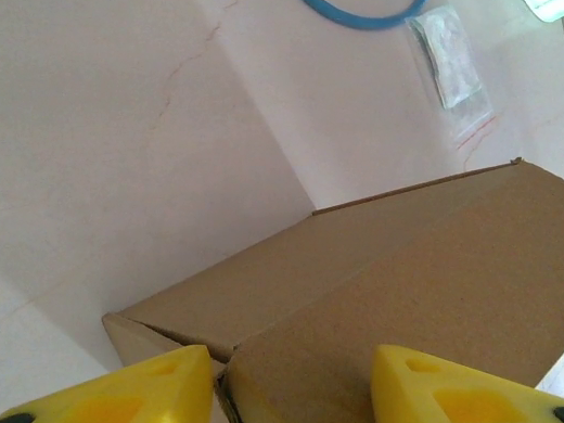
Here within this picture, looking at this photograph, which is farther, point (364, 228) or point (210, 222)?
point (210, 222)

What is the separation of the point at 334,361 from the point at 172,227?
16.7 cm

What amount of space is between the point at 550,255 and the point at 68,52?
239 mm

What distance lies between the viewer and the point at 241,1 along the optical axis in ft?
0.938

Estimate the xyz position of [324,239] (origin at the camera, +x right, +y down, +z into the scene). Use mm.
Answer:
(19, 12, 189)

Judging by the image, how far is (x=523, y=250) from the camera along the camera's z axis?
135mm

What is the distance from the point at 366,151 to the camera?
1.100ft

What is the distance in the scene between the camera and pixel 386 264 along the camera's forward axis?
123 millimetres

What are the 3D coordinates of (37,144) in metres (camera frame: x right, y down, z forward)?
(-0.122, -0.033, 0.212)

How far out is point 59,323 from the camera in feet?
0.689

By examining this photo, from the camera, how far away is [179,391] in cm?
7.2

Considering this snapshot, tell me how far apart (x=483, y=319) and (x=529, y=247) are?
0.038m

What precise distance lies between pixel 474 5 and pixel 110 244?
432 millimetres

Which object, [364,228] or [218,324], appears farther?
[364,228]

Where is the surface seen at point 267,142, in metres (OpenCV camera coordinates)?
(-0.010, -0.046, 0.286)

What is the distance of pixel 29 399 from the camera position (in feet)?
0.658

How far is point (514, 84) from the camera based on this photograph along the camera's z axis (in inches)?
18.51

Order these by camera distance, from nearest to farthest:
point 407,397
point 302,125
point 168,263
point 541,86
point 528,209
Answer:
point 407,397, point 528,209, point 168,263, point 302,125, point 541,86

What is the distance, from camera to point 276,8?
0.987 feet

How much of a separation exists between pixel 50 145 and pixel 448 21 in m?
0.365

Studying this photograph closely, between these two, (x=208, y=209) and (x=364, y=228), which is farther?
(x=208, y=209)

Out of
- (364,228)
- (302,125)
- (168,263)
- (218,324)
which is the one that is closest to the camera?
(218,324)

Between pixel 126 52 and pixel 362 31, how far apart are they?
19.6cm
